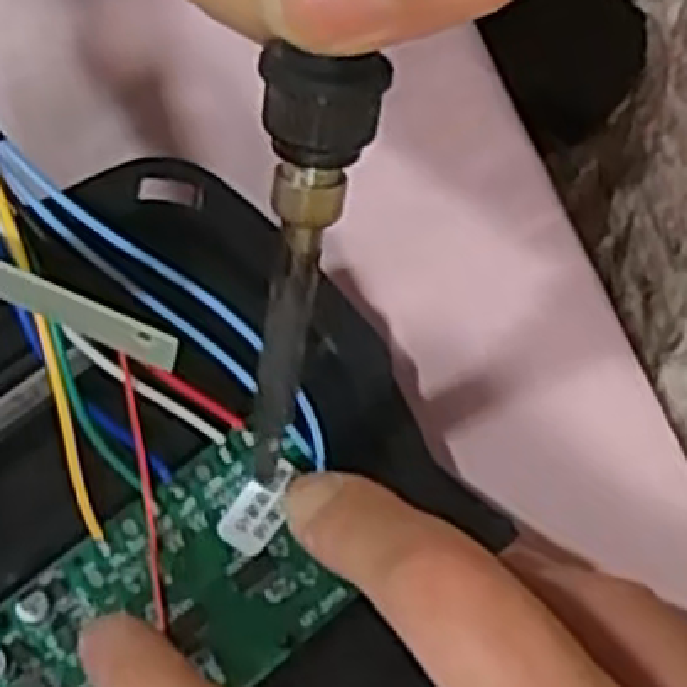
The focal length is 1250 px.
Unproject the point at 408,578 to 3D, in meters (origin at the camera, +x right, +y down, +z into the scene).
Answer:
(0.010, 0.038, 0.209)

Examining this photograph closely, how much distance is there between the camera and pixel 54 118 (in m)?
0.285

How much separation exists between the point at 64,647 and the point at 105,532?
0.023 meters

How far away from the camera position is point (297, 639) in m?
0.245

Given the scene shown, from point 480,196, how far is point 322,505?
0.089 meters

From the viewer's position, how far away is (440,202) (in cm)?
28.6

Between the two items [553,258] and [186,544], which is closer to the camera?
[186,544]

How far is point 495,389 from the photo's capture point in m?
0.272

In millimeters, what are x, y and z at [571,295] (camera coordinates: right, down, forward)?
(50, -11, 281)

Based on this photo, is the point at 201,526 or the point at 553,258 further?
the point at 553,258

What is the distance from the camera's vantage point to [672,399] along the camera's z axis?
28.6 centimetres

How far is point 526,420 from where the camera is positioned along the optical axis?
0.271m

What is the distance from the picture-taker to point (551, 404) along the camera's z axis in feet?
0.896

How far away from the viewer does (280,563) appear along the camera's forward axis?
24.9 cm

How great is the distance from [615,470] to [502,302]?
0.043 m

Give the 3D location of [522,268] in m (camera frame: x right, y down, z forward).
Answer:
(0.040, -0.017, 0.282)

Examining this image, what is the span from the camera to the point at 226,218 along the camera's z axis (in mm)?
246

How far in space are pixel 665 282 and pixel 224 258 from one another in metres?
0.097

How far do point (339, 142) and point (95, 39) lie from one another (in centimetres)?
10.9

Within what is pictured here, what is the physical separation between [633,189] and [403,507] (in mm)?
103
